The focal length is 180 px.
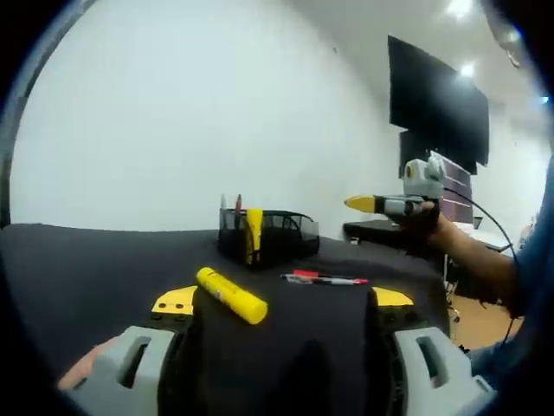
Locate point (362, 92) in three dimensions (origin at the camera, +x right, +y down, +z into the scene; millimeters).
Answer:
(814, -1158, 1440)

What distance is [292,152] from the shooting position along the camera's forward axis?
0.871 metres

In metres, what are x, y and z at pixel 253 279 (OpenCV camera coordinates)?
(-0.046, 0.118, 0.284)

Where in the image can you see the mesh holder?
[266,235]

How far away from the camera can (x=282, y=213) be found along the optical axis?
492 mm

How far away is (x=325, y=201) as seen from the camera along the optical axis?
1.106 metres

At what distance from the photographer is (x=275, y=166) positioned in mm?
812

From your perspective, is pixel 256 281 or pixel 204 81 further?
pixel 204 81

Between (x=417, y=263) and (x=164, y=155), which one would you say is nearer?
(x=417, y=263)

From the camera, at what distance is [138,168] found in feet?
1.365

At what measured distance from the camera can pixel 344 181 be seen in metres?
1.245

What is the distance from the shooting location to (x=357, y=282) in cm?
28.6

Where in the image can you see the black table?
(78, 269)

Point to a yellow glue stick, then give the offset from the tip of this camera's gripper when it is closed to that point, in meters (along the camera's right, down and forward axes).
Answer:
[231,295], offset (-0.053, 0.048, 0.059)

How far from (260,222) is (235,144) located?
0.430m

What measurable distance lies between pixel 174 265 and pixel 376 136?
209.9cm

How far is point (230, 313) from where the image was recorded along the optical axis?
0.181 meters

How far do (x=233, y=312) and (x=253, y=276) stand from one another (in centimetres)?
11.2

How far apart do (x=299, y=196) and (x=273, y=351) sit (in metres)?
0.843

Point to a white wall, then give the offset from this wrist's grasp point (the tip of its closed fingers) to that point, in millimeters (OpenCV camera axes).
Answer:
(190,113), offset (-306, -374, 387)

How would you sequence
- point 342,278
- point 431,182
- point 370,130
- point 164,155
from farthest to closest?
point 370,130 → point 164,155 → point 342,278 → point 431,182
